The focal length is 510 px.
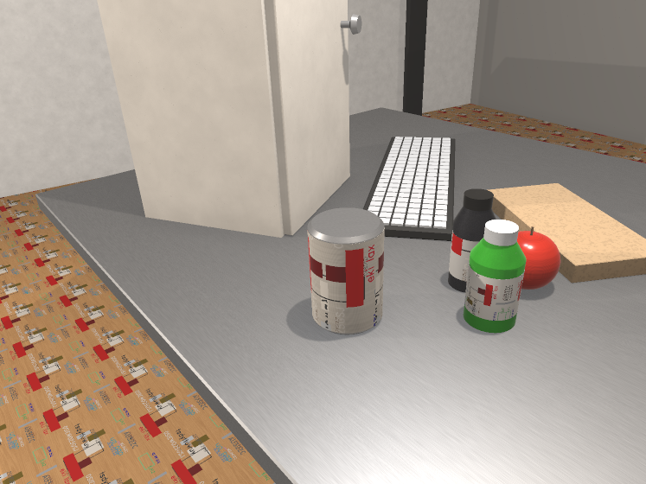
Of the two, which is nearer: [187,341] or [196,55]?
[187,341]

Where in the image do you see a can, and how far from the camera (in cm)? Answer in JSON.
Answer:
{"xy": [346, 270], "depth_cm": 47.0}

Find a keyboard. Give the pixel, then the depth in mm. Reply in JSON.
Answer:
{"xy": [415, 188], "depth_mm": 803}

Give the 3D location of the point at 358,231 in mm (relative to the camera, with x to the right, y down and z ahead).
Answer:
(33, -10, 468)

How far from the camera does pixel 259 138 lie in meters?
0.648

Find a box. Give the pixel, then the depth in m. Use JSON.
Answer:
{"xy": [578, 232], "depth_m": 0.633}

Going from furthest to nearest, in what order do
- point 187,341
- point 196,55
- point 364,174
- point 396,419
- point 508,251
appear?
point 364,174 > point 196,55 > point 187,341 > point 508,251 > point 396,419

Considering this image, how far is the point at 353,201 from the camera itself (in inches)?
31.79

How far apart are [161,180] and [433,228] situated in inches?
15.55

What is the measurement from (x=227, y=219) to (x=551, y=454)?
50.3cm

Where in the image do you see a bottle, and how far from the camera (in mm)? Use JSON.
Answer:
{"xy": [495, 278], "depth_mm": 476}

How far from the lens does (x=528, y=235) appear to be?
0.550 m

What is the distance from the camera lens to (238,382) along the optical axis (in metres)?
0.455

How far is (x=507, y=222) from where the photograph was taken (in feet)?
1.587

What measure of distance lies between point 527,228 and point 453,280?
15.9cm

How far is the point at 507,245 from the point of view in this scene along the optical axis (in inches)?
18.51

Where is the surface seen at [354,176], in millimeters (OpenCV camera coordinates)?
(55, -116, 907)

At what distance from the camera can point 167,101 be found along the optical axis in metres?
0.675

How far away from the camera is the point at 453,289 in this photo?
575mm

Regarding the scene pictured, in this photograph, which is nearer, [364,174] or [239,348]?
[239,348]

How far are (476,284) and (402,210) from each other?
256 mm
